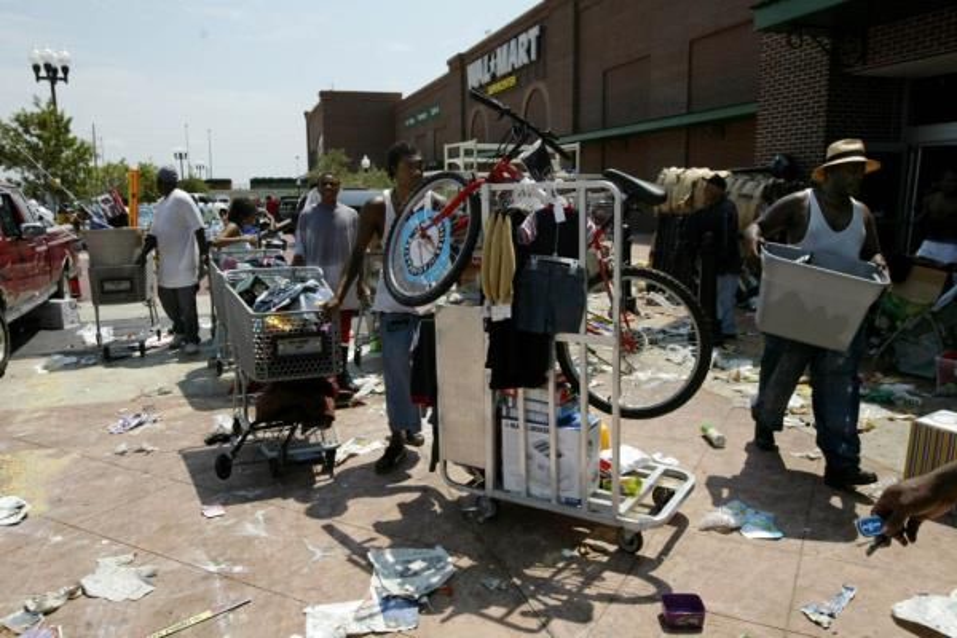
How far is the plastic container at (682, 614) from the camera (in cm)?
301.4
